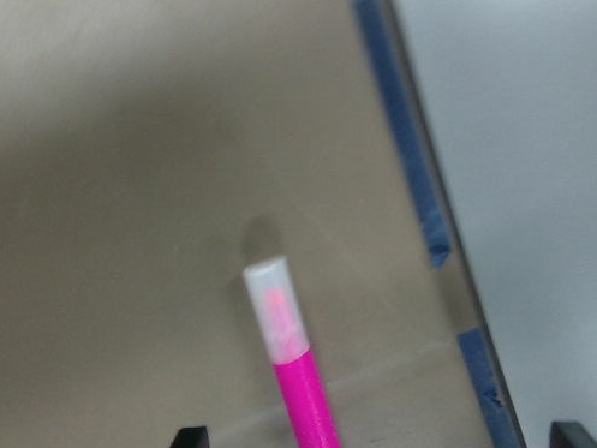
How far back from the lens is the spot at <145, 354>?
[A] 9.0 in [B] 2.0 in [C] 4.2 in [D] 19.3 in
[A]
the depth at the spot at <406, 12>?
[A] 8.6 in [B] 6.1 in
[A]
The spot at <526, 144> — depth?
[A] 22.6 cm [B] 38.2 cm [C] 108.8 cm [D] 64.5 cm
[A]
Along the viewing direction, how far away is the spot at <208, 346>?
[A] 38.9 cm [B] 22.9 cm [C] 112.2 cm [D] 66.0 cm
[B]
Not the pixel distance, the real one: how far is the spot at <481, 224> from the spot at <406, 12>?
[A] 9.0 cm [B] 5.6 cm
[A]
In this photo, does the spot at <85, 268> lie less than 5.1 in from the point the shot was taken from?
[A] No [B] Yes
[A]
